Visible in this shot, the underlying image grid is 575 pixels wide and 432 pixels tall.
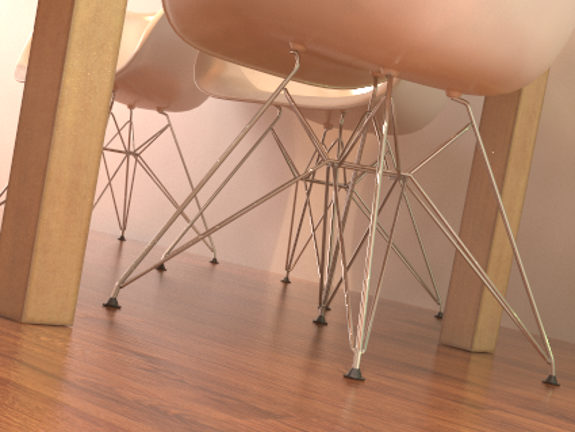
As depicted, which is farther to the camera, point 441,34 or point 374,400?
point 441,34

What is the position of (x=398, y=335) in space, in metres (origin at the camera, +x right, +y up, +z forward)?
(0.20, -0.22, 2.19)

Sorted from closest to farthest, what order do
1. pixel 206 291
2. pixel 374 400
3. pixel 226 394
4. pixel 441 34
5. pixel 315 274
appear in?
pixel 226 394 < pixel 374 400 < pixel 441 34 < pixel 206 291 < pixel 315 274

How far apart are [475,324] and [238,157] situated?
1.70 meters

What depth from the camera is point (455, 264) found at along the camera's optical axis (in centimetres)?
216

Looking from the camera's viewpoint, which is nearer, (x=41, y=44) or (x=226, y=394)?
(x=226, y=394)

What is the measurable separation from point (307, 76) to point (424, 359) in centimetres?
53

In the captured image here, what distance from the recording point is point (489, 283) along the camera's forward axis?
1788 millimetres

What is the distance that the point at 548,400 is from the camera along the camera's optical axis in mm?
1607

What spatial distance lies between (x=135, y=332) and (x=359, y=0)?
1.71ft

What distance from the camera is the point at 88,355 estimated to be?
1270 millimetres

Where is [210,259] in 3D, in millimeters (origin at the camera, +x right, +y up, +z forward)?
(-234, -132, 3619)

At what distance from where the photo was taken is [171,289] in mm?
2296

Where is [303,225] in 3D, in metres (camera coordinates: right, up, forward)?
(0.05, -0.03, 3.48)

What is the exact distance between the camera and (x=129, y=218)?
13.2ft

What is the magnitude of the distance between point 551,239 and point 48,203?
1753mm

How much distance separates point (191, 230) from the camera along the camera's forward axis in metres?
3.80

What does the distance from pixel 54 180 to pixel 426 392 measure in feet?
1.70

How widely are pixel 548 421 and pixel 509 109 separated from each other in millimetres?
850

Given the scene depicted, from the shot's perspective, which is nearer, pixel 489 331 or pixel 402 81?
pixel 489 331

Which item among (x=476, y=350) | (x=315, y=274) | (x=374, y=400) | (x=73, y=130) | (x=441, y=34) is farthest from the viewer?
(x=315, y=274)

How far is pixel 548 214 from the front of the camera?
9.60 feet

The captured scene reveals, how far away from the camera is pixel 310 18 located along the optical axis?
5.45 ft
